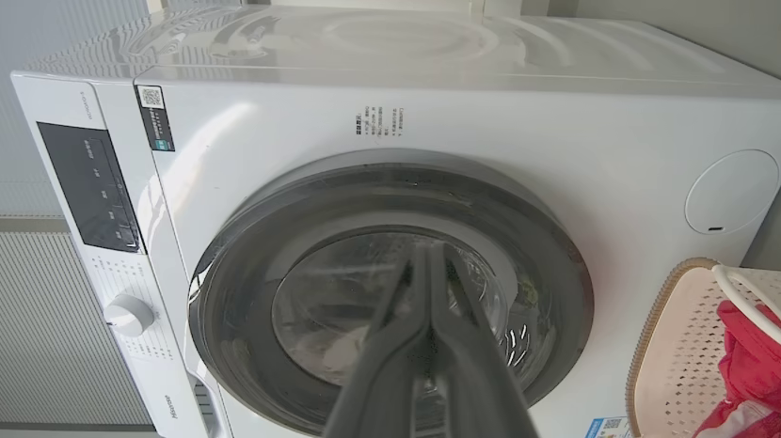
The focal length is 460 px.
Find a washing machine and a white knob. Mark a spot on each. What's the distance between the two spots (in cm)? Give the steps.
Washing machine: pixel (276, 141), depth ≈ 42.7 cm
White knob: pixel (129, 315), depth ≈ 54.4 cm
Gap in the image plane ≈ 29.2 cm
Depth gap = 54.4 − 42.7 = 11.7 cm
Straight-line distance = √(gap in the image plane² + depth gap²) = √(29.2² + 11.7²) = 31.5 cm
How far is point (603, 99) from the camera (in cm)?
40.7
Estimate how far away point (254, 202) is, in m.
0.43
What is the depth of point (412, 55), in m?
0.49
